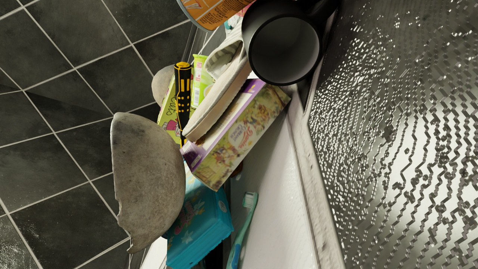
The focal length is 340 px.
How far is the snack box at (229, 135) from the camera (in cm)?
46.5
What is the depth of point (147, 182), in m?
0.409
